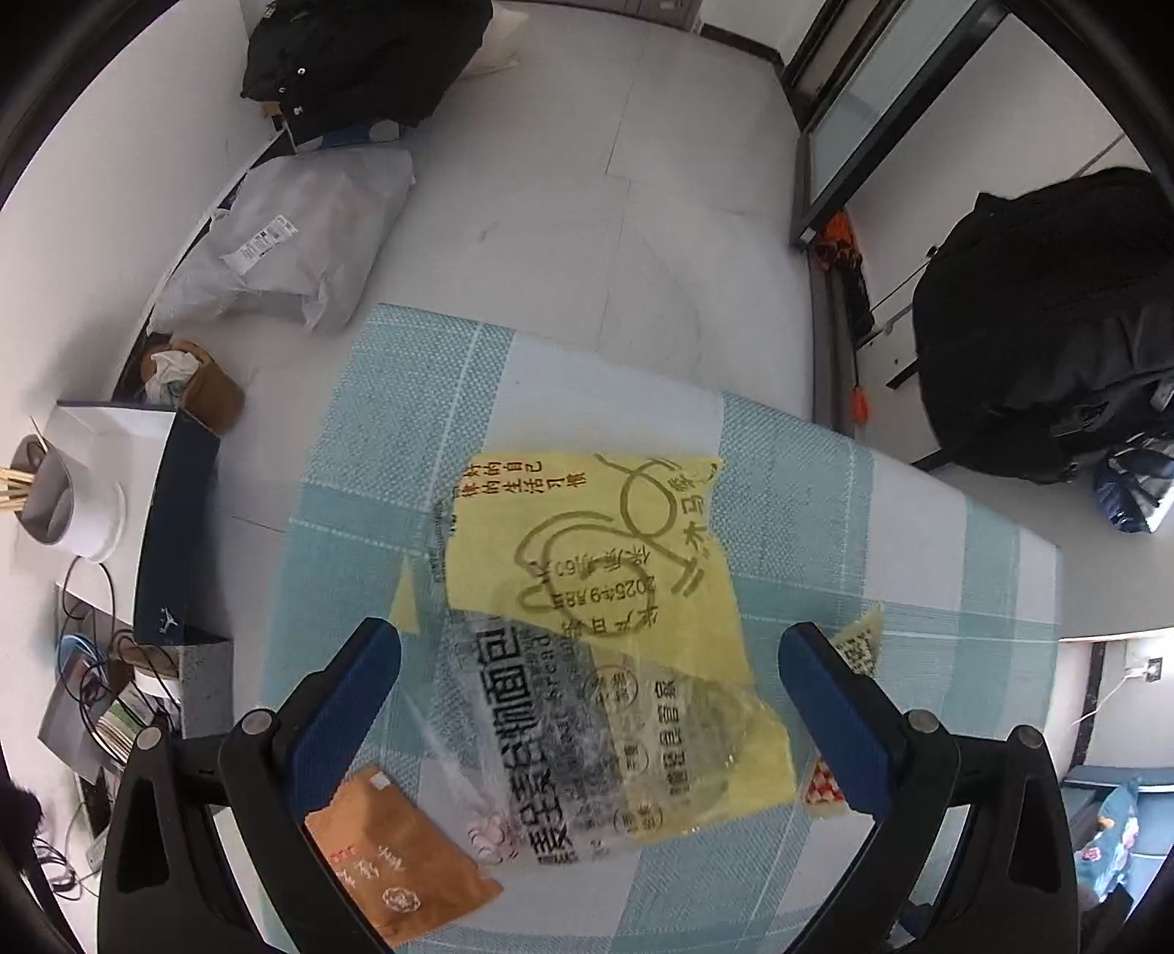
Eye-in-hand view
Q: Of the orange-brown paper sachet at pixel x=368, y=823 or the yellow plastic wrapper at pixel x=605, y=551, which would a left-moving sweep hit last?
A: the orange-brown paper sachet
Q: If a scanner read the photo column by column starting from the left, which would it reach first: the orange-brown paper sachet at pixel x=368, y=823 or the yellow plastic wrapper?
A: the orange-brown paper sachet
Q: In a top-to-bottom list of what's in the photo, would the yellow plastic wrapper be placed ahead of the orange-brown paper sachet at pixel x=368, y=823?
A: yes
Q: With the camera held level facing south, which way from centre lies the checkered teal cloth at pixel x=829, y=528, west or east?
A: west
